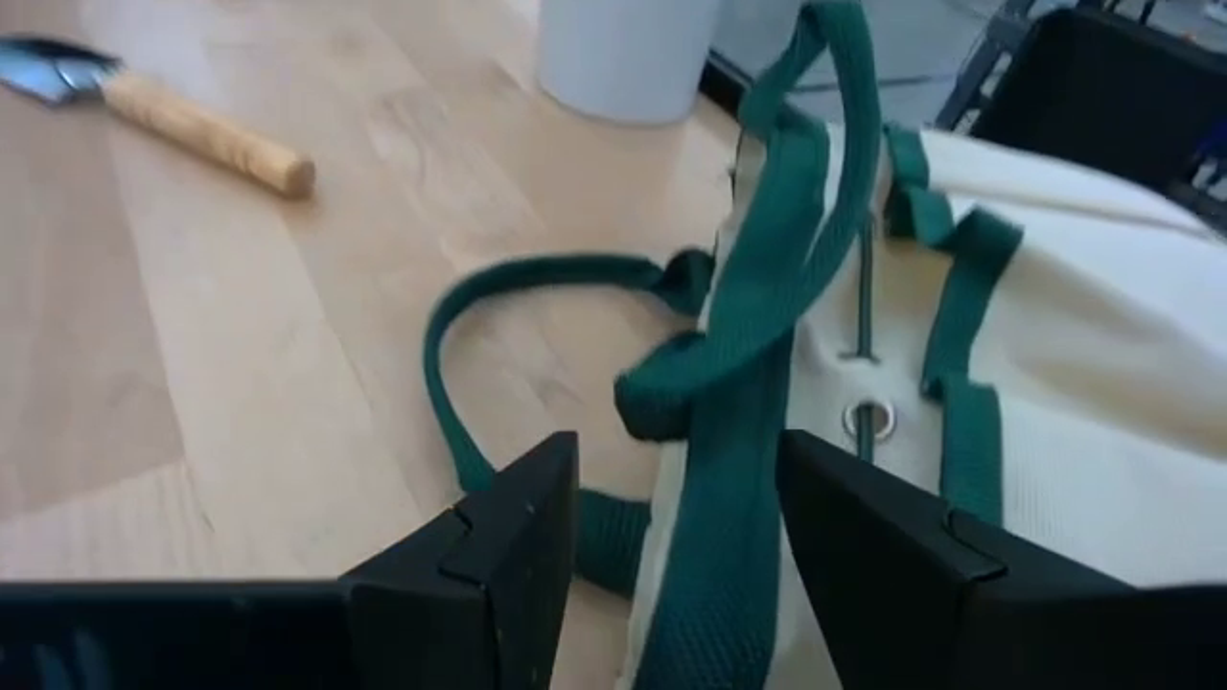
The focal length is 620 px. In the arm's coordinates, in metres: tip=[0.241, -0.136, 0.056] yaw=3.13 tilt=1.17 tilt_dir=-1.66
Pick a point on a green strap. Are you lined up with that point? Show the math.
Green strap: at (616, 518)
Going straight down, the gripper lands at: (610, 617)
Error right in the image ≈ 0.000 m
Error up in the image ≈ 0.022 m
Image right, in the arm's axes = (cos(yaw), sin(yaw)) = (cos(3.13), sin(3.13)) = (-1.000, 0.012)
Image up, in the arm's axes = (-sin(yaw), cos(yaw)) = (-0.012, -1.000)
Move = error right · image right + error up · image up = 0.000 · (-1.000, 0.012) + 0.022 · (-0.012, -1.000) = (0.000, -0.022) m
Target = tip + move = (0.241, -0.136) + (0.000, -0.022) = (0.241, -0.158) m
Length of the move = √(0.000² + (-0.022)²) = 0.022 m
Lined up (within 0.02 m)? 0.022 ≥ 0.02, so no
